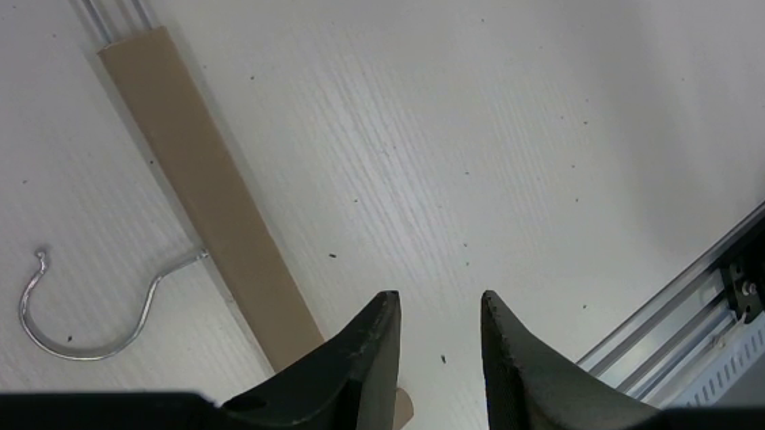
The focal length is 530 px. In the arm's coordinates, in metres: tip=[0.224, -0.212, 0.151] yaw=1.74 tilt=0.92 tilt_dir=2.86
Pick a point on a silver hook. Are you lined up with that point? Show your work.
Silver hook: at (53, 347)
Going straight down, the gripper lands at: (305, 256)
Error right in the picture ≈ -0.109 m
Error up in the picture ≈ -0.032 m
Picture right, in the arm's axes = (cos(yaw), sin(yaw)) = (cos(1.74), sin(1.74)) = (-0.168, 0.986)
Picture up, in the arm's axes = (-sin(yaw), cos(yaw)) = (-0.986, -0.168)
Move = error right × picture right + error up × picture up = -0.109 × (-0.168, 0.986) + (-0.032) × (-0.986, -0.168) = (0.050, -0.102) m
New position = tip + move = (0.224, -0.212) + (0.050, -0.102) = (0.274, -0.314) m
Length of the move = √(0.050² + (-0.102)²) = 0.114 m
Lined up (within 0.02 m)? 0.114 ≥ 0.02, so no
